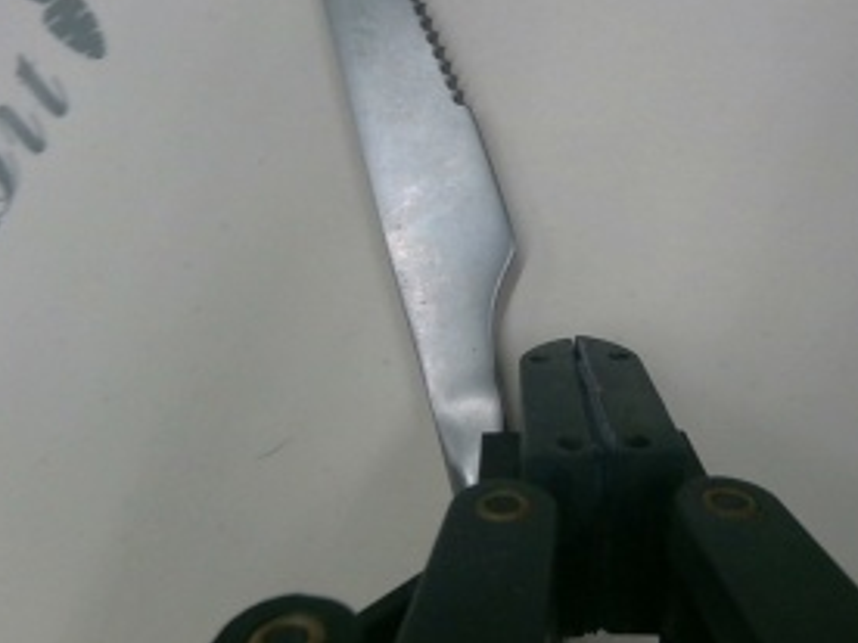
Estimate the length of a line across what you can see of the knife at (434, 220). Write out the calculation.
Real size: about 2.1 cm
Endpoints: (387, 233), (501, 203)
Apparent size = sqrt((501 - 387)^2 + (233 - 203)^2) = 118 px
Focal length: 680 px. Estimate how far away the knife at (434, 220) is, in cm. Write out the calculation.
Distance from the camera = focal length * real size / apparent size = 680 * 2.1 / 118 = 12.1 cm
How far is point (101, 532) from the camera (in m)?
0.112
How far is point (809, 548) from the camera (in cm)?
6.4
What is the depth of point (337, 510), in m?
0.112
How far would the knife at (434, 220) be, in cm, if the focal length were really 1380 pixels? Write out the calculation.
Distance from the camera = focal length * real size / apparent size = 1380 * 2.1 / 118 = 24.6 cm
